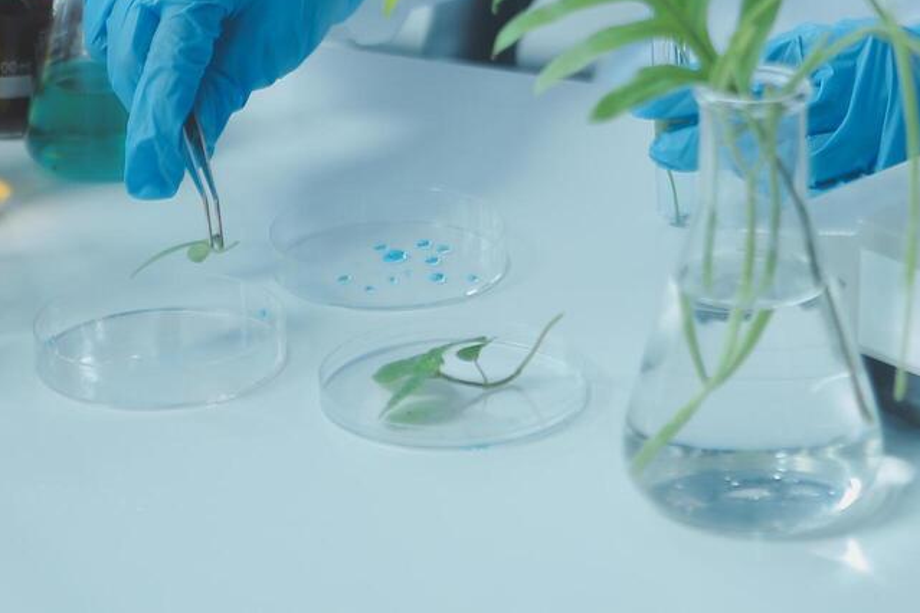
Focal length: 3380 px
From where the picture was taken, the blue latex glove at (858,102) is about 123.7 cm away.
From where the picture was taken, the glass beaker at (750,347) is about 101.1 cm away.
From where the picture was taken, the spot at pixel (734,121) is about 99.2 cm away.
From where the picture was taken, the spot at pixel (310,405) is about 110.6 cm away.
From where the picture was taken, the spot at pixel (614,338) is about 114.9 cm away.
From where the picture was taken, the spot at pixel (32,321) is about 115.6 cm away.
